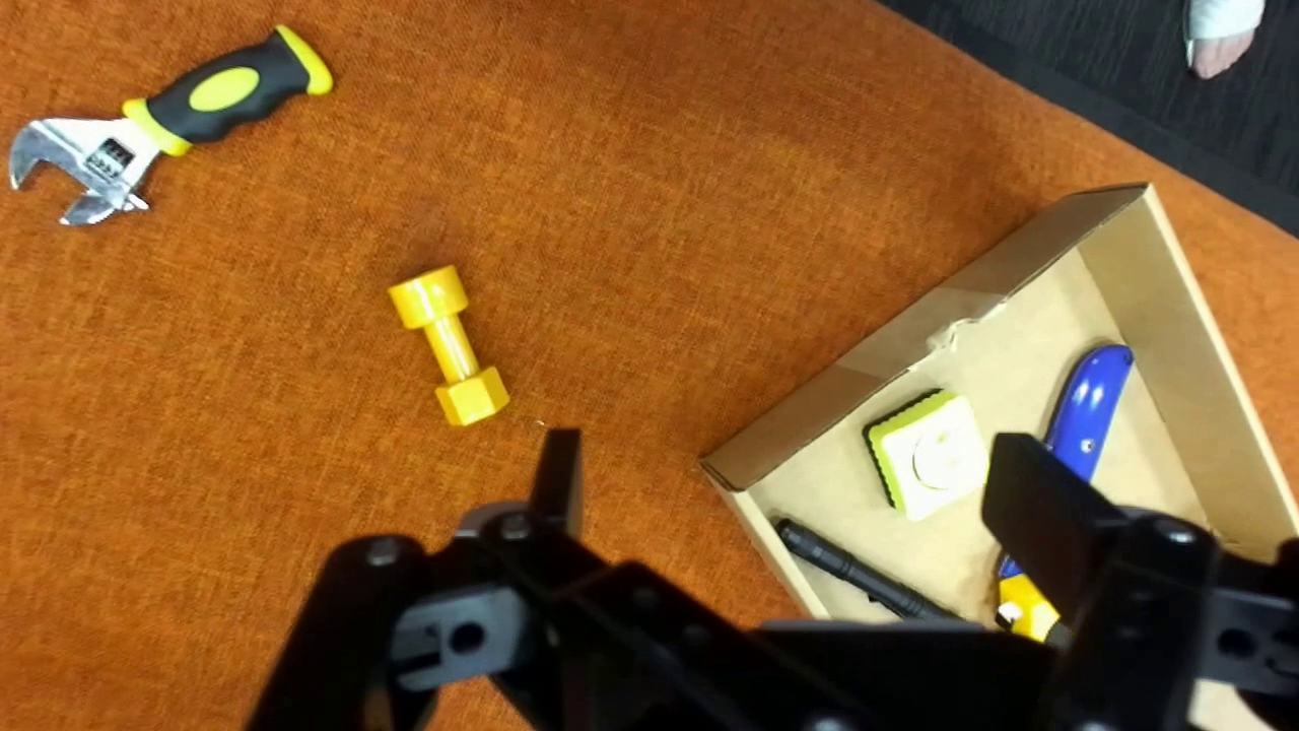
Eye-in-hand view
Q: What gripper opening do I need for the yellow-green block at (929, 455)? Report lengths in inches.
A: 2.2 inches.
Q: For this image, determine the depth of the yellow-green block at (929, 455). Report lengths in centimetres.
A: 37.7 centimetres.
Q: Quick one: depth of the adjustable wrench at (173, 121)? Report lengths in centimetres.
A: 29.8 centimetres.
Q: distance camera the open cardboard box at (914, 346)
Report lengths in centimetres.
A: 34.7 centimetres.
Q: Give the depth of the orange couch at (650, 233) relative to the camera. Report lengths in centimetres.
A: 35.7 centimetres.
